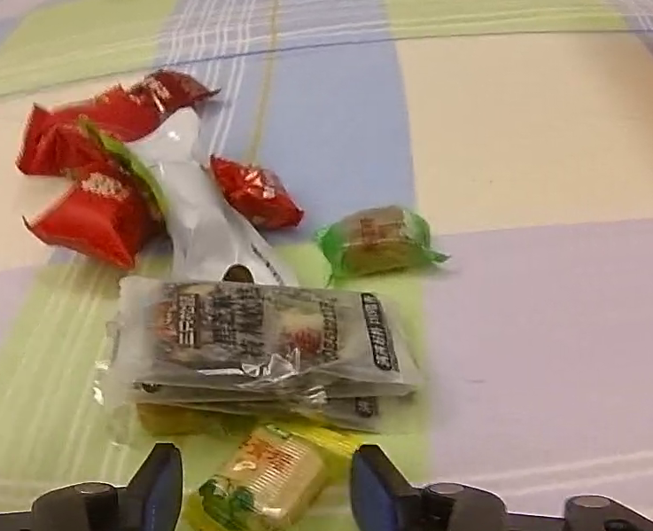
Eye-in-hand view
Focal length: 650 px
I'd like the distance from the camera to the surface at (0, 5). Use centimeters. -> 50.5 cm
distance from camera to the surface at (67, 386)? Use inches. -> 7.5 in
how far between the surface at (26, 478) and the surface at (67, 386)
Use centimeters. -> 3.3 cm
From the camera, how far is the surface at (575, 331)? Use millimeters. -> 182 mm
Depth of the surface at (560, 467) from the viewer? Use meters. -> 0.152 m
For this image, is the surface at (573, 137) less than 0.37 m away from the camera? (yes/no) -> yes
